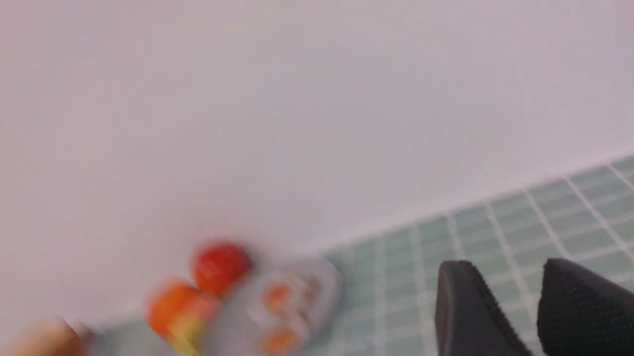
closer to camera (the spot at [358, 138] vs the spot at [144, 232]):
The spot at [358, 138].
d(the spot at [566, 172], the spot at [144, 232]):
59.7 cm.
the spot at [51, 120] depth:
62.9 cm.
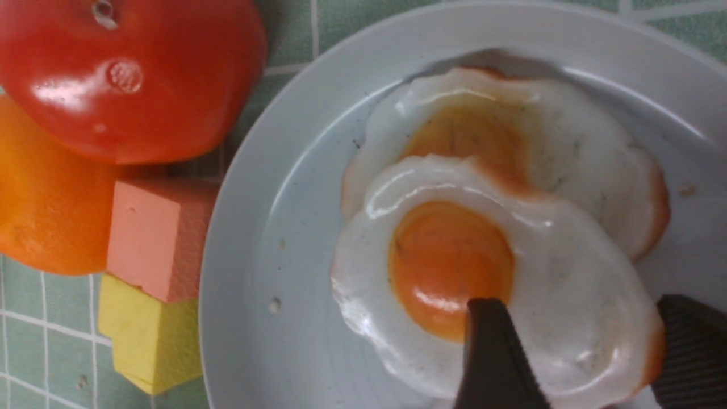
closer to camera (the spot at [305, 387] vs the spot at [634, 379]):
The spot at [634, 379].
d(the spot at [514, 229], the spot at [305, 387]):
10.6 cm.
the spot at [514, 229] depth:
12.2 cm.
